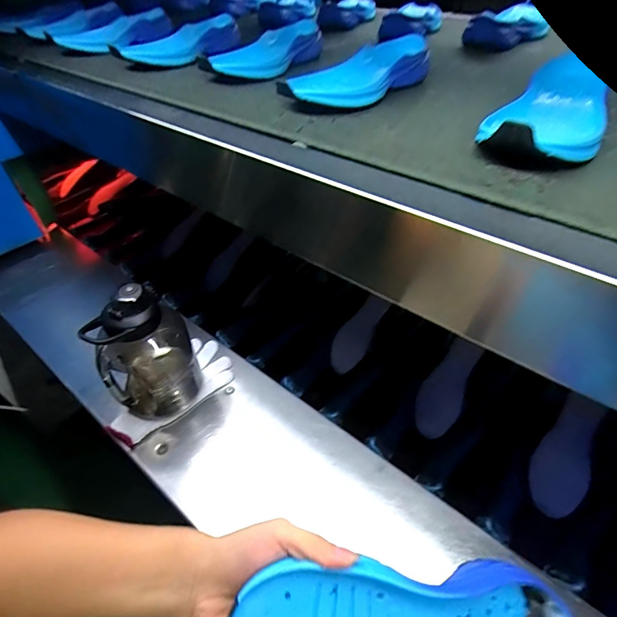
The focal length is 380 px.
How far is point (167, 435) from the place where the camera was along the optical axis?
61.9cm

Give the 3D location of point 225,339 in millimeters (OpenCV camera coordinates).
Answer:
(-175, 66, 814)

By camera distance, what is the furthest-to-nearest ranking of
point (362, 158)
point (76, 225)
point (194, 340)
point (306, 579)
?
point (76, 225)
point (194, 340)
point (362, 158)
point (306, 579)

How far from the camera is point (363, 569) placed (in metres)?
0.249

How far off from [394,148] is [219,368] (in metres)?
0.483

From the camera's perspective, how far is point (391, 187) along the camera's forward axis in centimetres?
31.5

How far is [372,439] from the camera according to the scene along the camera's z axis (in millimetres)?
639

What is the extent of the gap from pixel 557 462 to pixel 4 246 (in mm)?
1206

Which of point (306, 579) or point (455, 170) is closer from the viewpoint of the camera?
point (306, 579)

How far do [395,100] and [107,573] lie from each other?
0.551 metres

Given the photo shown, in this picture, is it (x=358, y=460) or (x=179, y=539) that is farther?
(x=358, y=460)

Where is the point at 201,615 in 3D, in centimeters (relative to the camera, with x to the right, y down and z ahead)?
(-6.9, 19.7, 24.6)

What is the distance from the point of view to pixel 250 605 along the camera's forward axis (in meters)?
0.230

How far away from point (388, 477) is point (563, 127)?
474mm

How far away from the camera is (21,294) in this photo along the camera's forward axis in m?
0.865

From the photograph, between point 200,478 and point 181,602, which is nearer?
point 181,602

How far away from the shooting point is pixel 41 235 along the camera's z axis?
98.2cm

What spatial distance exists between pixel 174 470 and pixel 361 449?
288mm

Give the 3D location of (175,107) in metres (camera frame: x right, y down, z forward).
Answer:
(-0.165, -0.249, 0.477)

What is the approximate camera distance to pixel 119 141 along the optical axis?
672mm

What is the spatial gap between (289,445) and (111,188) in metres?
1.067

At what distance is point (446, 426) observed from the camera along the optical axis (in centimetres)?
64.8

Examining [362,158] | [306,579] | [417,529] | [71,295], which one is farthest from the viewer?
[71,295]
